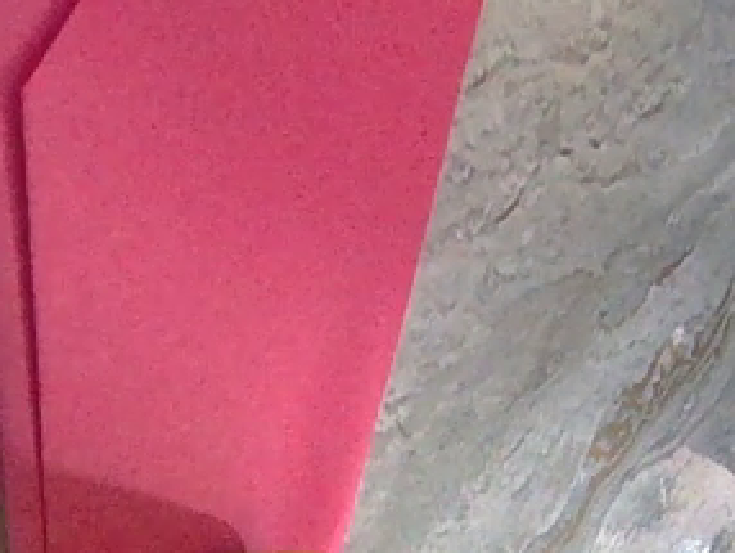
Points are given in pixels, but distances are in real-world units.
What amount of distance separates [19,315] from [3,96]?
15 mm

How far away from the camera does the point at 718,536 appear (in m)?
0.207

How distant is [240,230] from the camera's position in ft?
0.257

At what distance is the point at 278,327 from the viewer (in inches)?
3.34

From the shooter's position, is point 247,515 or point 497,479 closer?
point 247,515

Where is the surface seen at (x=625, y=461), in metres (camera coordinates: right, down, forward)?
(0.039, 0.028, 0.161)

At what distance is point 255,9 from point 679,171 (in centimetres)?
9.3

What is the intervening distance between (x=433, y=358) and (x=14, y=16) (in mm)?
63

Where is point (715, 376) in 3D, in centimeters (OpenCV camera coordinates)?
(6.0, 1.7, 18.3)

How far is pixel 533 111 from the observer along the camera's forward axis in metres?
0.115

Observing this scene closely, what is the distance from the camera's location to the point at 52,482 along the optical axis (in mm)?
71

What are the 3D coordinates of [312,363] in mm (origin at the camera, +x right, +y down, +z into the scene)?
(-5, 8, 90)

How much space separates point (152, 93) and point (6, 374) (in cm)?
2.2

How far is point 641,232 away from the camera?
0.145m

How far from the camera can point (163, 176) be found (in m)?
0.071

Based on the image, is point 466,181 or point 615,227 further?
point 615,227

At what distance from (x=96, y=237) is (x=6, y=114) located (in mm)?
11

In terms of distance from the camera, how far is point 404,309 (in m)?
0.099

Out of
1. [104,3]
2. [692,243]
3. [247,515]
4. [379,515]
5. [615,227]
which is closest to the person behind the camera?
[104,3]

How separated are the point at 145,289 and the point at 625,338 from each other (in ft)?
0.305

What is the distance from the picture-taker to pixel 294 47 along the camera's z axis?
0.256ft

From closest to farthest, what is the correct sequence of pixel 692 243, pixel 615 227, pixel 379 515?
pixel 379 515 < pixel 615 227 < pixel 692 243

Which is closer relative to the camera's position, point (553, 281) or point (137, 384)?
point (137, 384)
